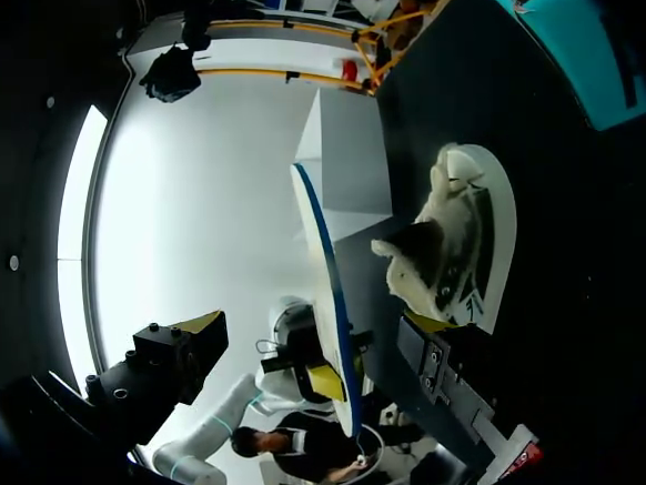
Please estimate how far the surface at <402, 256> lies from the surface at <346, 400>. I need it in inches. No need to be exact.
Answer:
I'd say 5 inches.
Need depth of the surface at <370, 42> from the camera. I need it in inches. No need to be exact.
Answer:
About 57 inches.
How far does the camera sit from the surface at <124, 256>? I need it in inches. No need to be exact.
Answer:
About 51 inches from the camera.
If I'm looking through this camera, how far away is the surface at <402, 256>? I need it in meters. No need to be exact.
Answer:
I'd say 0.18 meters.
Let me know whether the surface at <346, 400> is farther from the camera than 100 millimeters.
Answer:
yes
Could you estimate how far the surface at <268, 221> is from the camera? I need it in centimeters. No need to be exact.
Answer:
Its depth is about 160 centimeters.
